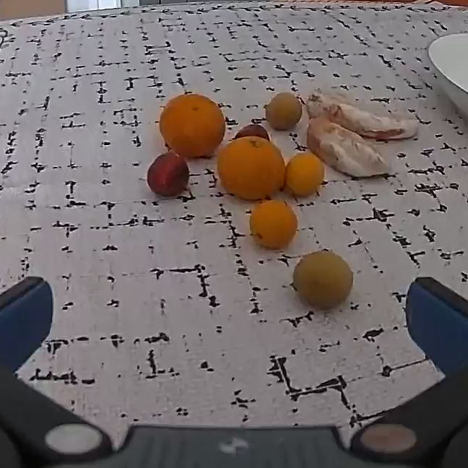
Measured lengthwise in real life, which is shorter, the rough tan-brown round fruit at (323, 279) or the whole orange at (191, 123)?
rough tan-brown round fruit

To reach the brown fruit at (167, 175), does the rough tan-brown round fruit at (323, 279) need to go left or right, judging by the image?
left

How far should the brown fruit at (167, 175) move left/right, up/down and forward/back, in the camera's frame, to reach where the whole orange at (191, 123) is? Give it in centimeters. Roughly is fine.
right by 1, then up by 3, then forward by 3

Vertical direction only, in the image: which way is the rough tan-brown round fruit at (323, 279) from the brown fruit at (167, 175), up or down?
down

